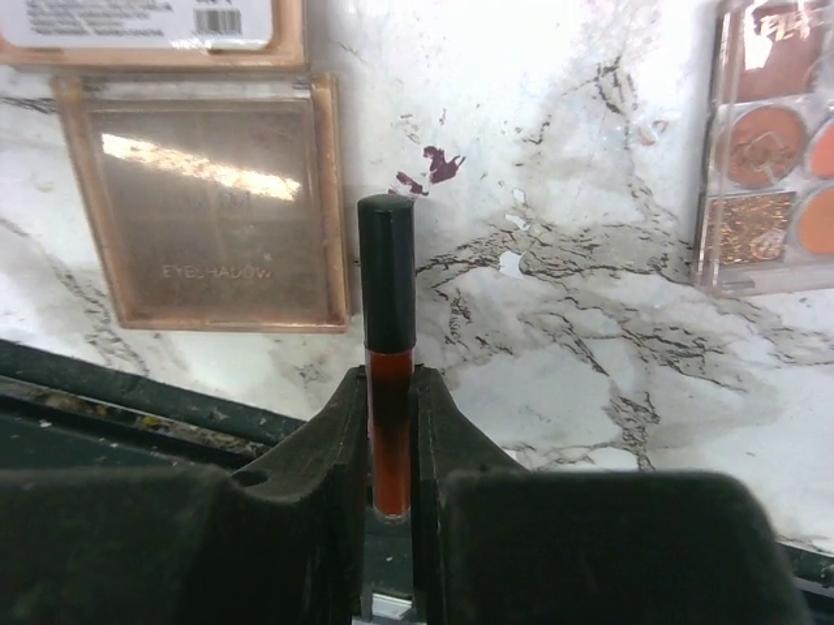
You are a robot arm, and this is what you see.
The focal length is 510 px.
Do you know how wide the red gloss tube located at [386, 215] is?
1.2 centimeters
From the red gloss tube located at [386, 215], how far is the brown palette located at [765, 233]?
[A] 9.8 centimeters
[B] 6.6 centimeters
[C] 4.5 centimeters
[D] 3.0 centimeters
A
